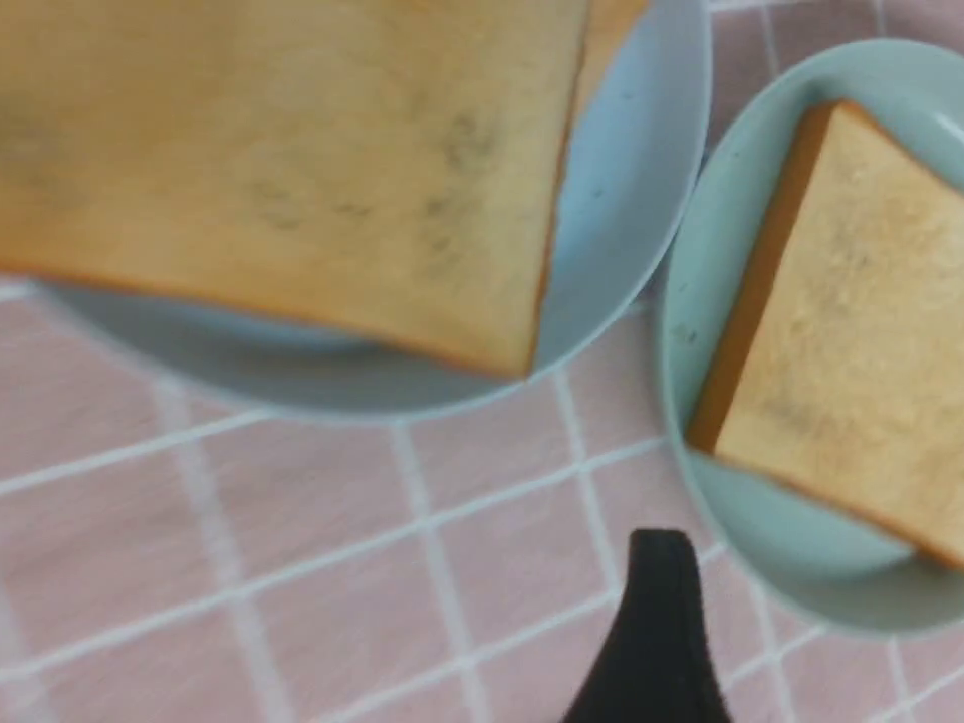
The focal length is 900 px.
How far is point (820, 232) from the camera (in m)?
0.27
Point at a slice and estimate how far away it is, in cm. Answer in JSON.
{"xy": [866, 388], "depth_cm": 27.5}
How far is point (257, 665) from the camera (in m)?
0.22
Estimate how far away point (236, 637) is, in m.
0.22
